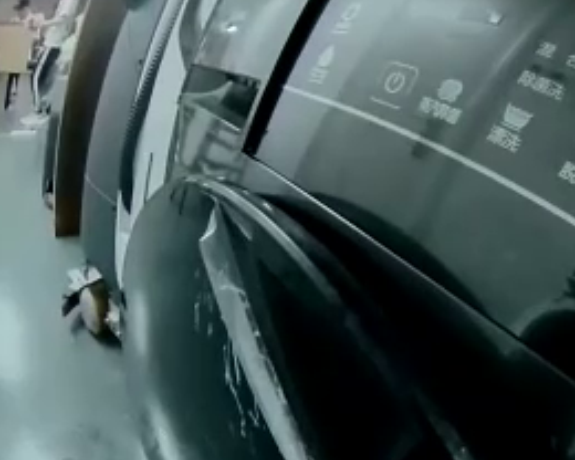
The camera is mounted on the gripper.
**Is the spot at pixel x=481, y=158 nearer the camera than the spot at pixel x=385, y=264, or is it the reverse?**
the spot at pixel x=481, y=158

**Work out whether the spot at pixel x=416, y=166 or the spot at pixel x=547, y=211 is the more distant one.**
the spot at pixel x=416, y=166

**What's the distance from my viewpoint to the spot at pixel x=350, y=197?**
approximately 14.5 cm

